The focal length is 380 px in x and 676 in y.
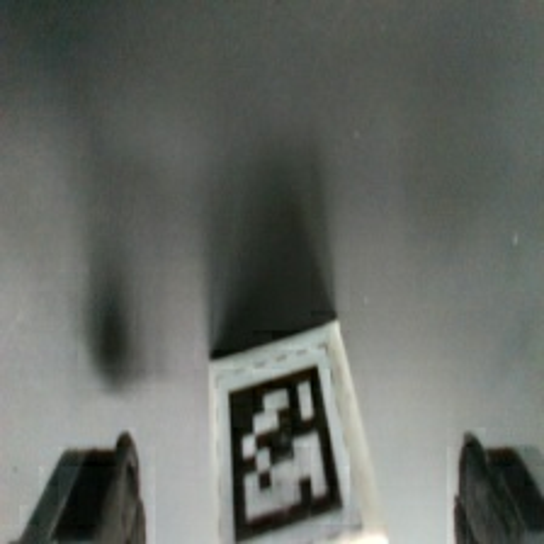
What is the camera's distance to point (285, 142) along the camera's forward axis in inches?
2.90

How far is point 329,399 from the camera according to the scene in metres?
0.084

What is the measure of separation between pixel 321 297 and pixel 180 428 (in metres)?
0.041

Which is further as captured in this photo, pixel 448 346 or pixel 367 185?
pixel 448 346

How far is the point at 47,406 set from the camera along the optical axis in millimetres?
89

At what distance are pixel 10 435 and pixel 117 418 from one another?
0.080ft

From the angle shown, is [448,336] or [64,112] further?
[448,336]

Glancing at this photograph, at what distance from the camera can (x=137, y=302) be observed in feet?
0.270

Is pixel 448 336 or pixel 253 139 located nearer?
pixel 253 139

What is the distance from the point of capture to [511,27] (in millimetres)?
72

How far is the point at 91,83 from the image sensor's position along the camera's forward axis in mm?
64

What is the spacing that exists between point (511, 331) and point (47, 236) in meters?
0.112

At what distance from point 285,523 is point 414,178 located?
47mm

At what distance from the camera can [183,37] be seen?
0.064 metres

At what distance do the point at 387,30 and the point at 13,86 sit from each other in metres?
0.063

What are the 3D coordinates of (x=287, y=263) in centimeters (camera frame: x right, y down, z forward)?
(0.3, -0.1, 8.4)

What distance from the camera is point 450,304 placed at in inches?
3.81

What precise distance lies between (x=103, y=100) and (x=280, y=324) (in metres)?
0.046

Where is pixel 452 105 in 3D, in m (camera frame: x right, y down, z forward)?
(0.035, -0.018, 0.076)

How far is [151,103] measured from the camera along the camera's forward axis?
2.64 inches

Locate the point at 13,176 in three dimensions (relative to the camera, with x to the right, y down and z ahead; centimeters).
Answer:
(-4.7, -0.9, 6.8)
